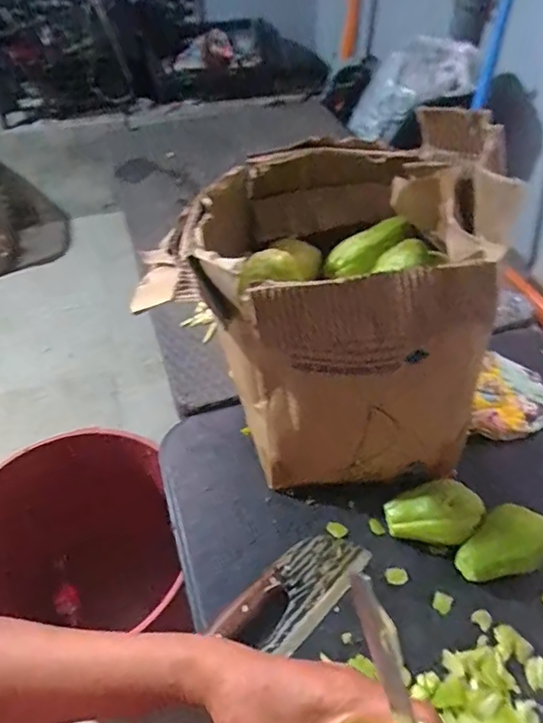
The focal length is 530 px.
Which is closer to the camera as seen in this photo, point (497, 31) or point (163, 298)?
point (163, 298)

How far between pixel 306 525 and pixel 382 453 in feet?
0.481

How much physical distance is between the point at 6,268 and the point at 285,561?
2288mm

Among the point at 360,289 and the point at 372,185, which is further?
the point at 372,185

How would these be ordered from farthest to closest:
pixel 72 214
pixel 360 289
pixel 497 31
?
1. pixel 72 214
2. pixel 497 31
3. pixel 360 289

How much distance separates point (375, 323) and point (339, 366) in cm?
6.8

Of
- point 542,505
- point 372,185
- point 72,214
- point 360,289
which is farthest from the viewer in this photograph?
point 72,214

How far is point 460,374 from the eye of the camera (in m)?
0.644

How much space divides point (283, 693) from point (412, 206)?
2.000 feet

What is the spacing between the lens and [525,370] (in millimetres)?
924

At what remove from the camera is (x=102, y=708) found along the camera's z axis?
341mm

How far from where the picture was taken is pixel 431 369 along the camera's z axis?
2.160 ft

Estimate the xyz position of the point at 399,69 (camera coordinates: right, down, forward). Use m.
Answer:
(0.388, -0.888, 1.599)

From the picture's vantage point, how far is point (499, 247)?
0.534 meters

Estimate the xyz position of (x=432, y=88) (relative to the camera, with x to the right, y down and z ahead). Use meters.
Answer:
(0.493, -0.836, 1.610)

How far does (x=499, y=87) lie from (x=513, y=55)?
0.092 meters

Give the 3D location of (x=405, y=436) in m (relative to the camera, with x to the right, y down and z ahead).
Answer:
(0.171, 0.097, 0.675)

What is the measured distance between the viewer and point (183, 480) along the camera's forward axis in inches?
30.25

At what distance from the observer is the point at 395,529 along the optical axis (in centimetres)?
68.9

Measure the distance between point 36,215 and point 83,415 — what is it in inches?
55.00

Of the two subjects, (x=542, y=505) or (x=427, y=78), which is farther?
(x=427, y=78)

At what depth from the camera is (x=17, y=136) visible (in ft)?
7.895
